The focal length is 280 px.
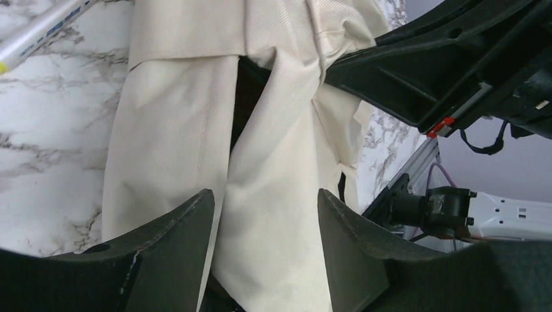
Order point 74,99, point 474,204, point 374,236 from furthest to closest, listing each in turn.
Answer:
point 474,204, point 74,99, point 374,236

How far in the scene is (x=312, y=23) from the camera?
155mm

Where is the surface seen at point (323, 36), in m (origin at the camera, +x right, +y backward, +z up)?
(0.024, -0.155, 0.068)

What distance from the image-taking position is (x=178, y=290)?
93mm

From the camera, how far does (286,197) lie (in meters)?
0.191

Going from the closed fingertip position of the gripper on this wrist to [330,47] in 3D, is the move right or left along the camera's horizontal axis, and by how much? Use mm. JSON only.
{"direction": "right", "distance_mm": 37}

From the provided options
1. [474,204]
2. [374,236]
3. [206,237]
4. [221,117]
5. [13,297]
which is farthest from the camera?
[474,204]

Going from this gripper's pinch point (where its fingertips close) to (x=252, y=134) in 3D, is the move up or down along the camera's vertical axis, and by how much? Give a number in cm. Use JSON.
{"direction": "up", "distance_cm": 3.2}

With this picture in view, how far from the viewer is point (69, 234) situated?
0.209m

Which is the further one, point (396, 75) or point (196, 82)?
point (396, 75)

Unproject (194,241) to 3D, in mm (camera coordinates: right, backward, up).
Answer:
(-33, -110, -32)

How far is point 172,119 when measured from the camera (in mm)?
155

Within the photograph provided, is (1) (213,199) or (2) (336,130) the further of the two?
(2) (336,130)

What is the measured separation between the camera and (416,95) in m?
0.199

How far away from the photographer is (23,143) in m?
0.191

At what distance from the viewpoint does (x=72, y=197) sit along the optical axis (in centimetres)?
21.0

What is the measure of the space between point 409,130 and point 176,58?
2.023ft

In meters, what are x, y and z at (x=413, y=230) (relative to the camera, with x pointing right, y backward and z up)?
(0.281, -0.589, -0.150)

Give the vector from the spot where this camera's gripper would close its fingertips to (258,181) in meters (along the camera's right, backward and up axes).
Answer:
(-0.006, -0.028, 0.005)

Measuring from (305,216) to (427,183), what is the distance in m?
0.620

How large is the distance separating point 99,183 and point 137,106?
9.9 cm

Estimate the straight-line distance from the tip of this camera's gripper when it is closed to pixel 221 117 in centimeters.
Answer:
4.7

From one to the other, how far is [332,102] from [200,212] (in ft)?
0.436

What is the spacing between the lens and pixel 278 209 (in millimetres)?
189

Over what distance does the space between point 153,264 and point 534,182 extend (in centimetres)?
87.1

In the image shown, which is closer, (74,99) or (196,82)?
(196,82)

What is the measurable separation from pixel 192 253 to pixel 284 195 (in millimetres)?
91
